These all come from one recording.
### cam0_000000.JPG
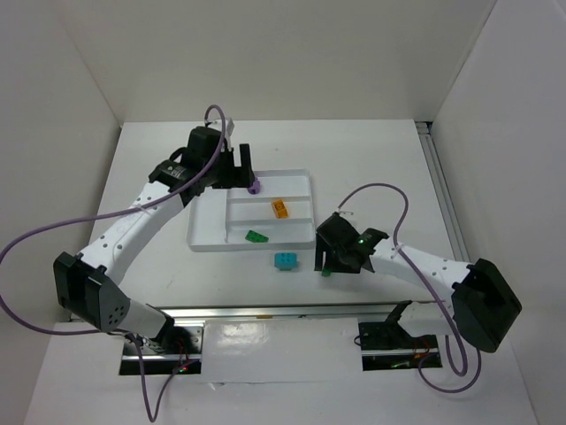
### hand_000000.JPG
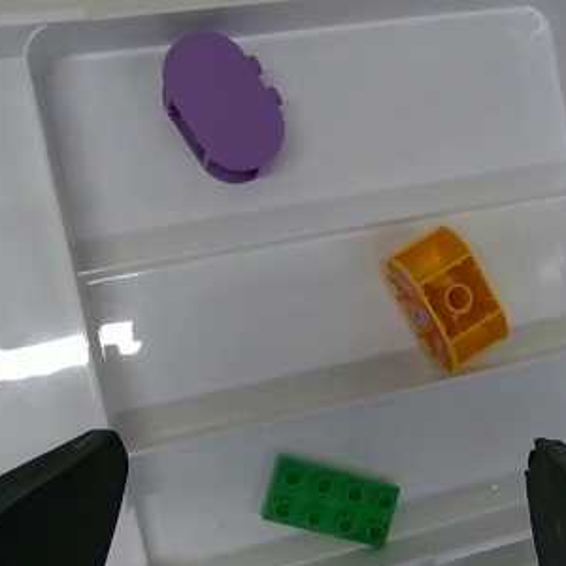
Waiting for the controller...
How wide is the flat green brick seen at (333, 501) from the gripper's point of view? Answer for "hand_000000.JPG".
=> 3.4 centimetres
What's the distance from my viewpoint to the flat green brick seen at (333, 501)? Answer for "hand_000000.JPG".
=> 36.6 centimetres
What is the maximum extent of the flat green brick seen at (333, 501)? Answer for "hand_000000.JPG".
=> 6.5 centimetres
